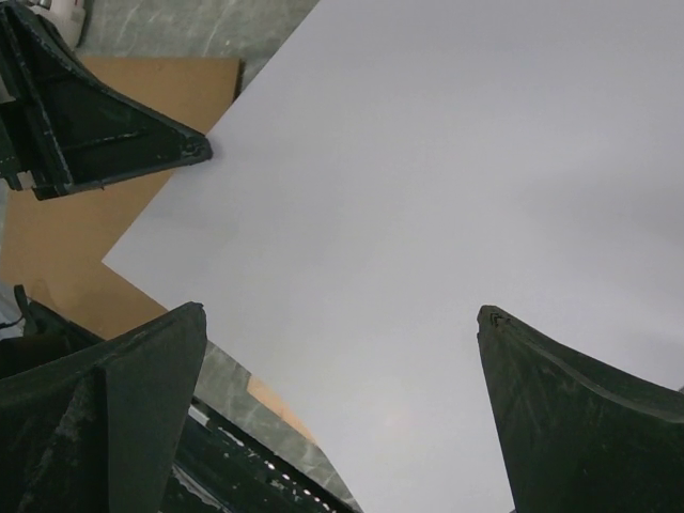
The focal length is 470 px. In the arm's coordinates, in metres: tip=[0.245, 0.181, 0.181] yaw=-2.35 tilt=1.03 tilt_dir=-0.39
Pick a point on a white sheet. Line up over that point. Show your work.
White sheet: pixel (524, 155)
Going straight down, the gripper lands at: (493, 293)
Gap right in the image: about 0.020 m
Gap up in the image: about 0.086 m
Image right, in the arm's axes = (cos(yaw), sin(yaw)) = (cos(-2.35), sin(-2.35)) = (-0.703, -0.711)
Image up, in the arm's axes = (-sin(yaw), cos(yaw)) = (0.711, -0.703)
Move = gap right * image right + gap up * image up = 0.020 * (-0.703, -0.711) + 0.086 * (0.711, -0.703) = (0.047, -0.075) m
New position = tip + move = (0.245, 0.181) + (0.047, -0.075) = (0.292, 0.106) m
Length of the move = sqrt(0.047^2 + (-0.075)^2) = 0.089 m
Lined up to begin with (within 0.02 m)? 0.089 >= 0.02, so no
